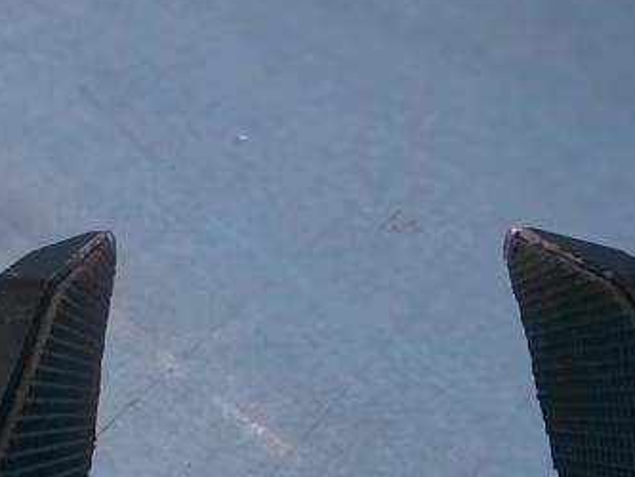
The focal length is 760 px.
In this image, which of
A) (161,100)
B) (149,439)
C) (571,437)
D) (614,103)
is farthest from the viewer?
(614,103)

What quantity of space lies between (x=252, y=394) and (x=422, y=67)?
202mm

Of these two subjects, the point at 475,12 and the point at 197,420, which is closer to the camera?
the point at 197,420

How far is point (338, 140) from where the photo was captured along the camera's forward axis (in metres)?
0.32

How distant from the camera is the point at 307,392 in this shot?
0.769 ft

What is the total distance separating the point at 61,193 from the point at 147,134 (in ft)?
0.16

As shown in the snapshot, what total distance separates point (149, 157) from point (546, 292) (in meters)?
0.22

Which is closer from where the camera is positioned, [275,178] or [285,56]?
[275,178]

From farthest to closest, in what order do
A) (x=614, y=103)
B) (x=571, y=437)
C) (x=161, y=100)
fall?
(x=614, y=103), (x=161, y=100), (x=571, y=437)

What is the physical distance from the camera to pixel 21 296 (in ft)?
0.25

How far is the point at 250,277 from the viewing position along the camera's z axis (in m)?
0.26

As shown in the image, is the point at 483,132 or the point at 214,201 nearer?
the point at 214,201

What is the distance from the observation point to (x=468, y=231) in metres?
0.29

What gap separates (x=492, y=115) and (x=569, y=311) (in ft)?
0.88

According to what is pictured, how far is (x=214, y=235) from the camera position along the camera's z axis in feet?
0.90

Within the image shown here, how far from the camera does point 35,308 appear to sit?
7.5 centimetres

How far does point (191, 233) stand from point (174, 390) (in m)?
0.07

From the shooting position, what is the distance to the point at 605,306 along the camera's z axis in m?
0.09

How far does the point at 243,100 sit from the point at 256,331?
0.13m

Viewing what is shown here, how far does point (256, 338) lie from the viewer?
0.805 feet

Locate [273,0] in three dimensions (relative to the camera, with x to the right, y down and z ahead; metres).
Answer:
(-0.024, -0.128, 0.398)

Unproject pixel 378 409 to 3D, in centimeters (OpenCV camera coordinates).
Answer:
(1.7, 5.0, 23.4)

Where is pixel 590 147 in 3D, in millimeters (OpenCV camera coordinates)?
(118, -41, 344)
